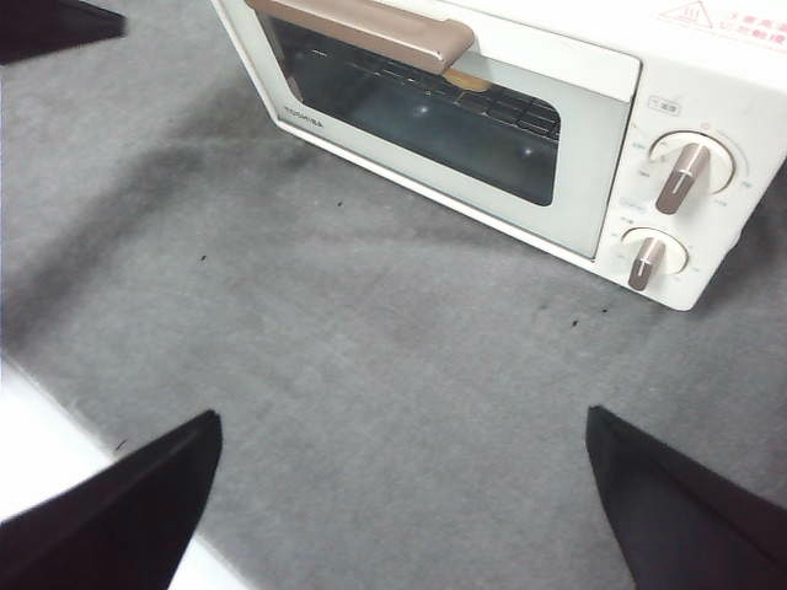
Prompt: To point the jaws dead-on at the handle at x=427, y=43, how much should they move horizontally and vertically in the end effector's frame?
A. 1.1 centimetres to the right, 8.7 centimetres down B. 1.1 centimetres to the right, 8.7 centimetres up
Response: B

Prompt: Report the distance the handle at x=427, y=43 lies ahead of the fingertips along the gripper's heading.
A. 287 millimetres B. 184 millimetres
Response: B

